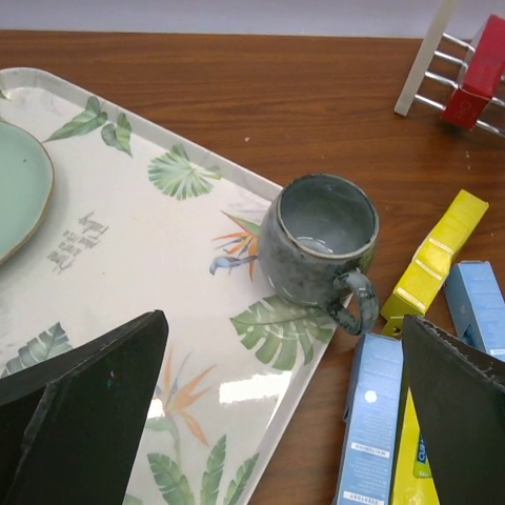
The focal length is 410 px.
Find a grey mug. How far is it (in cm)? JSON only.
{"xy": [318, 236], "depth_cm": 38.1}
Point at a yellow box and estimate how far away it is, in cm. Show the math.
Pixel: (417, 289)
Endpoints: (413, 255), (446, 275)
Size in pixels = sqrt((446 - 413)^2 + (275 - 255)^2) = 39 px
Actual size: about 3.3 cm
Depth = focal length * actual size / size in pixels = 410 * 3.3 / 39 = 34.7 cm
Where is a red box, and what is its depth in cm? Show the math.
Pixel: (480, 76)
Endpoints: (465, 65), (500, 80)
Size in pixels = sqrt((500 - 465)^2 + (80 - 65)^2) = 38 px
Actual size: about 4.3 cm
Depth = focal length * actual size / size in pixels = 410 * 4.3 / 38 = 46.4 cm
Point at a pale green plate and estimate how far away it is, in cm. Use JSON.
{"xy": [7, 168], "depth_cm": 37.4}
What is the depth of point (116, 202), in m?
0.385
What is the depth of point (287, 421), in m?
0.300
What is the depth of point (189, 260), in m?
0.366
